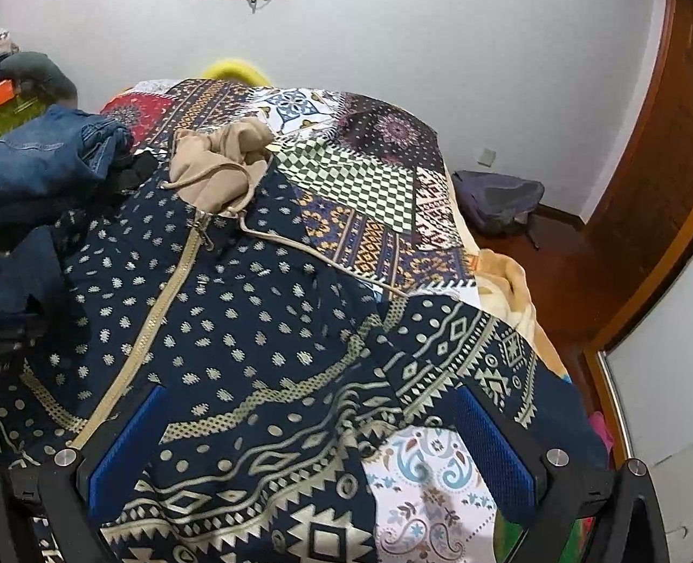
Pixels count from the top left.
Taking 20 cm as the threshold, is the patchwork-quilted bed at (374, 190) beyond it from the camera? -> Yes.
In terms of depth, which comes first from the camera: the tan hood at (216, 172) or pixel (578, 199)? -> The tan hood at (216, 172) is in front.
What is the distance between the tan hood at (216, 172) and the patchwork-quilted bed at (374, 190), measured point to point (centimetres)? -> It comes to 27.8 cm.
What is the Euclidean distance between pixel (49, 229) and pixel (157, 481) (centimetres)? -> It comes to 29.4 cm.
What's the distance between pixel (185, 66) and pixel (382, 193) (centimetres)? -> roughly 121.6 cm
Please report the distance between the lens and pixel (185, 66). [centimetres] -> 109.5 cm or so.
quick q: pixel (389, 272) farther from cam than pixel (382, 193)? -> No.
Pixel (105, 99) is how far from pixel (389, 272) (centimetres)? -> Around 163.5 cm, point to point.
